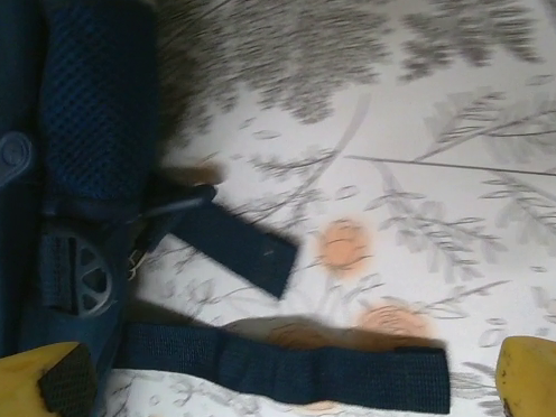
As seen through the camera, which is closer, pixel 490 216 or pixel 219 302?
pixel 490 216

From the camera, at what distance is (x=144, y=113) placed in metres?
0.151

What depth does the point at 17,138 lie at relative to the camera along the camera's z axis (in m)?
0.142

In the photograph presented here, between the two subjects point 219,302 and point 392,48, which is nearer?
point 392,48

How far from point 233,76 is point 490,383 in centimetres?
14.6

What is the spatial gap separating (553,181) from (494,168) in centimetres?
1.7

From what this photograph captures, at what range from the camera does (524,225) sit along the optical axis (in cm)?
13.7

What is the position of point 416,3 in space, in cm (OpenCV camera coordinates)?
(4.5, -6.7, 13.9)

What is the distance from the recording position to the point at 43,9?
5.66 inches

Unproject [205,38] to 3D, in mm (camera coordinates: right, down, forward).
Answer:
(-29, -69, 175)

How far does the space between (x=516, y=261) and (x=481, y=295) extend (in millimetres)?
16

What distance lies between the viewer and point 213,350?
19.6 cm

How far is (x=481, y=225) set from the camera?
0.466ft

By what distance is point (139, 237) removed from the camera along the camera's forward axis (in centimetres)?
19.4

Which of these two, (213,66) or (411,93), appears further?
(213,66)

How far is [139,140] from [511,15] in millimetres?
126

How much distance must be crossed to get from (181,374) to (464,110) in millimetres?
171

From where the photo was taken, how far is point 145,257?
8.06 inches

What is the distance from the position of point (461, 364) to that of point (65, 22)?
0.574 feet

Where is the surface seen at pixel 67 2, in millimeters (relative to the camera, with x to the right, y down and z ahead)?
(-67, -65, 137)

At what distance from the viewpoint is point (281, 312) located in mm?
181
